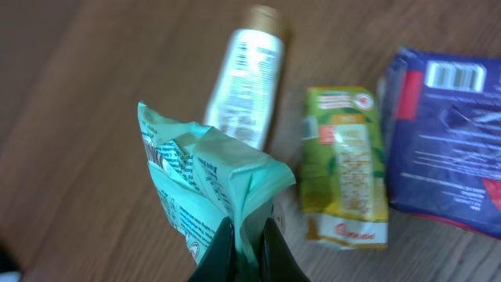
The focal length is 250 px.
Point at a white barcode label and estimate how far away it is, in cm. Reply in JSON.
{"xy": [451, 75], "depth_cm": 18.3}
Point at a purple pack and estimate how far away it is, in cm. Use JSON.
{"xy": [441, 91], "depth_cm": 18.4}
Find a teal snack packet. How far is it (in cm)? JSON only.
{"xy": [220, 180], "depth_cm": 9.1}
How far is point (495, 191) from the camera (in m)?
0.166
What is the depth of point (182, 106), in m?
0.305
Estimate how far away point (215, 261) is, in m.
0.063
